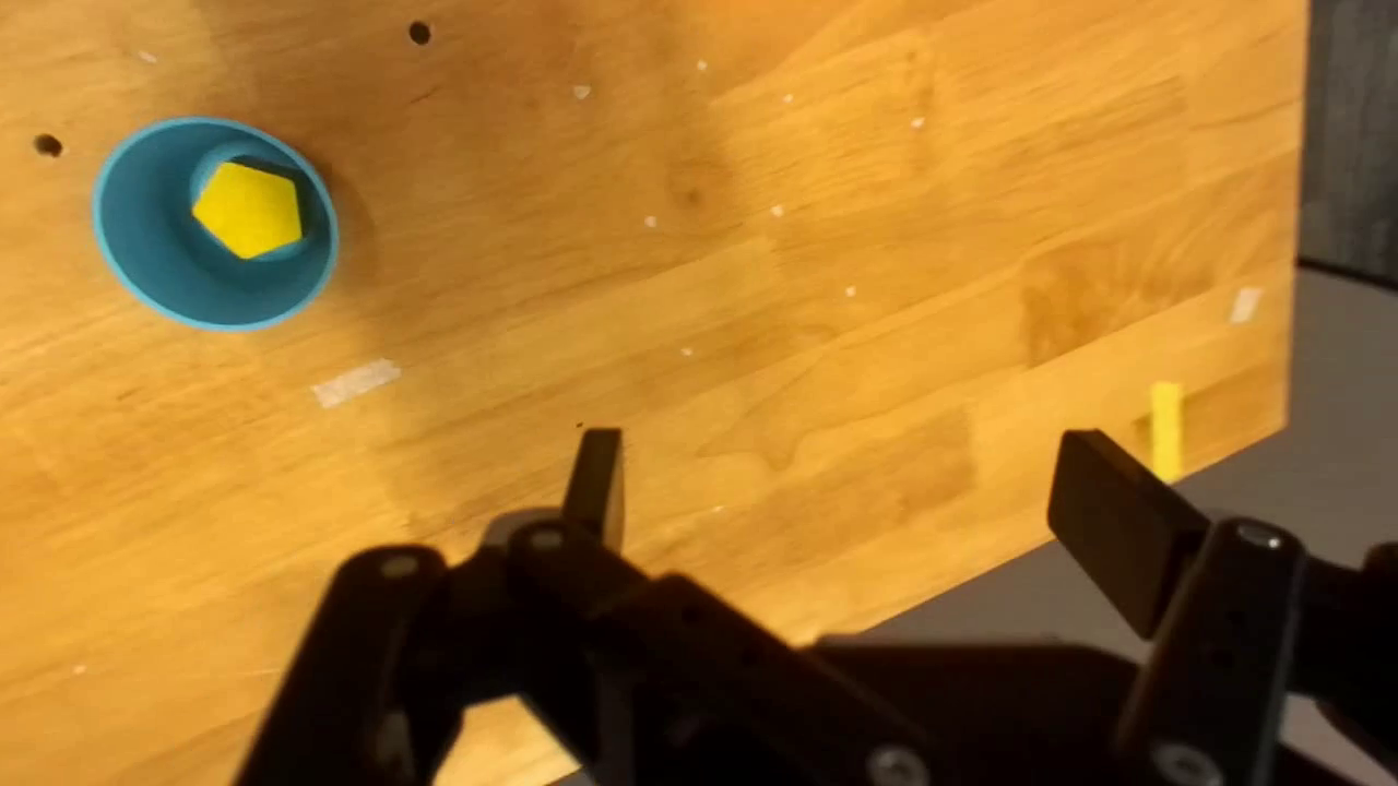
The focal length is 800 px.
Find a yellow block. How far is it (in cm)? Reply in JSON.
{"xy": [250, 209], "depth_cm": 35.5}
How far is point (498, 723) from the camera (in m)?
0.495
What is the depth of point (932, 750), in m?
0.070
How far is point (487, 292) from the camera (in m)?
0.408
